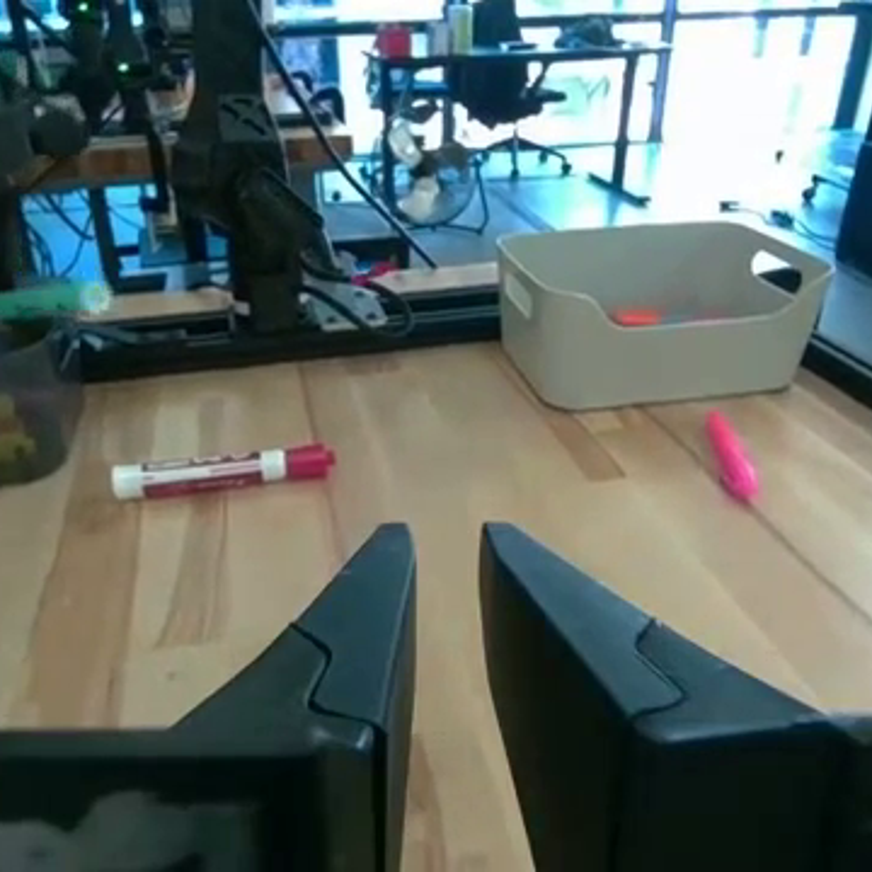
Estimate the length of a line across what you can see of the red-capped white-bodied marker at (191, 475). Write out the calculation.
True size: about 12.0 cm
Opposite edges: (112, 484), (333, 460)
Apparent size = sqrt((333 - 112)^2 + (484 - 460)^2) = 222 px
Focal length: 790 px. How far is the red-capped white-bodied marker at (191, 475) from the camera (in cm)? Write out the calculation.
Distance = focal length * true size / apparent size = 790 * 12.0 / 222 = 42.7 cm
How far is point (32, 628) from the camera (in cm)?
34.6
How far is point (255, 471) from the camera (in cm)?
43.5
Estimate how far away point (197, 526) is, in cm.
41.0
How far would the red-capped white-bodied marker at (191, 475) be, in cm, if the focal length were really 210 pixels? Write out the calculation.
Distance = focal length * true size / apparent size = 210 * 12.0 / 222 = 11.4 cm
